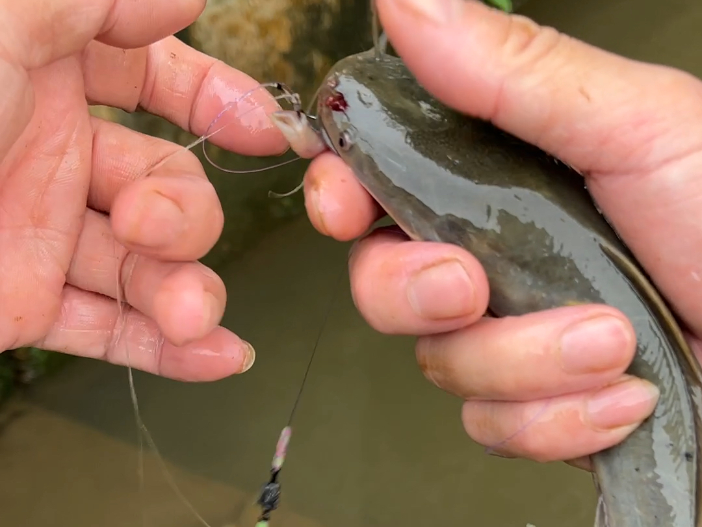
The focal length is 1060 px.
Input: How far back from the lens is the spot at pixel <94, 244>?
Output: 23.4cm
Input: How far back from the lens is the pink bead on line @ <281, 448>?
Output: 23.2cm
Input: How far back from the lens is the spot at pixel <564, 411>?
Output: 20.7cm
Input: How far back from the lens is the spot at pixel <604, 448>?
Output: 20.5cm
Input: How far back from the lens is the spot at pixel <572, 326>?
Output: 19.6cm
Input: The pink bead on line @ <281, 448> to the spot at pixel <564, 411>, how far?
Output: 6.3cm
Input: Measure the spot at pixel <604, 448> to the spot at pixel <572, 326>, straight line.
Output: 2.7cm
